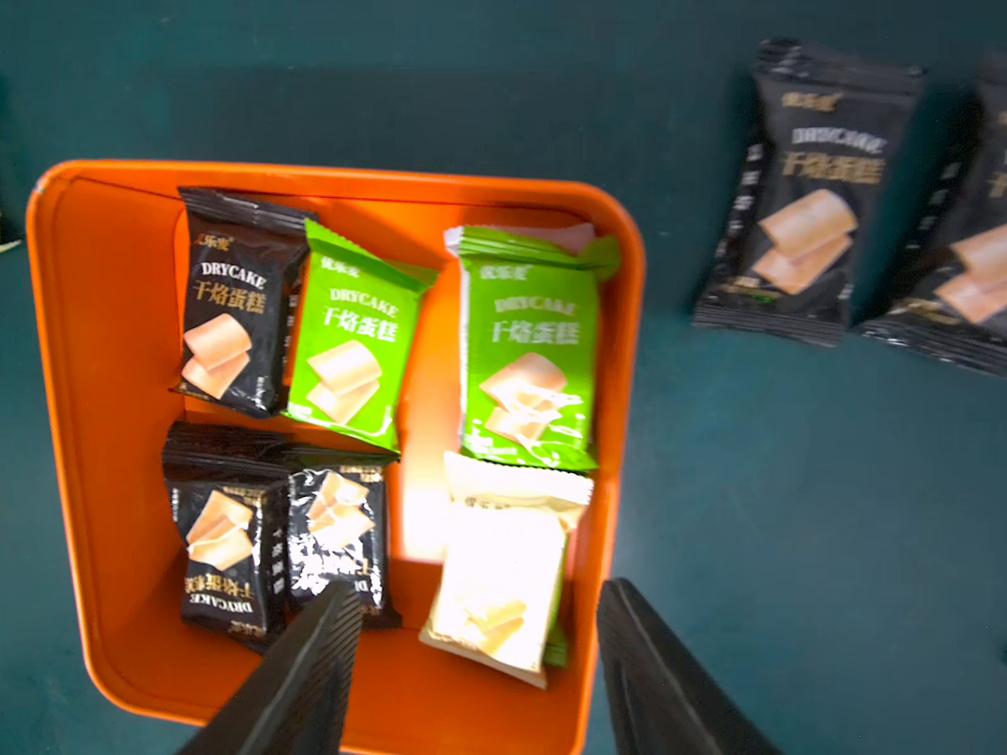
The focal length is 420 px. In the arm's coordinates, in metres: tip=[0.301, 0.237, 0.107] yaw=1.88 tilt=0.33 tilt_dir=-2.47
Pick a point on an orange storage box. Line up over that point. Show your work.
Orange storage box: pixel (431, 703)
Where the gripper would land: (496, 488)
Error right in the image ≈ -0.025 m
Error up in the image ≈ -0.090 m
Image right, in the arm's axes = (cos(yaw), sin(yaw)) = (cos(1.88), sin(1.88)) = (-0.304, 0.953)
Image up, in the arm's axes = (-sin(yaw), cos(yaw)) = (-0.953, -0.304)
Move = error right × image right + error up × image up = -0.025 × (-0.304, 0.953) + (-0.090) × (-0.953, -0.304) = (0.093, 0.004) m
Goal = tip + move = (0.301, 0.237) + (0.093, 0.004) = (0.394, 0.241) m
Distance to move = √(0.093² + 0.004²) = 0.093 m
Lined up before the move (within 0.02 m)? 0.093 ≥ 0.02, so no
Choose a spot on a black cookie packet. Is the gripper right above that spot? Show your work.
Black cookie packet: pixel (338, 541)
Where the gripper would land: (496, 488)
Error right in the image ≈ -0.069 m
Error up in the image ≈ -0.032 m
Image right, in the arm's axes = (cos(yaw), sin(yaw)) = (cos(1.88), sin(1.88)) = (-0.304, 0.953)
Image up, in the arm's axes = (-sin(yaw), cos(yaw)) = (-0.953, -0.304)
Move = error right × image right + error up × image up = -0.069 × (-0.304, 0.953) + (-0.032) × (-0.953, -0.304) = (0.051, -0.056) m
Goal = tip + move = (0.301, 0.237) + (0.051, -0.056) = (0.352, 0.181) m
Distance to move = √(0.051² + (-0.056)²) = 0.076 m
Lined up (within 0.02 m)? 0.076 ≥ 0.02, so no
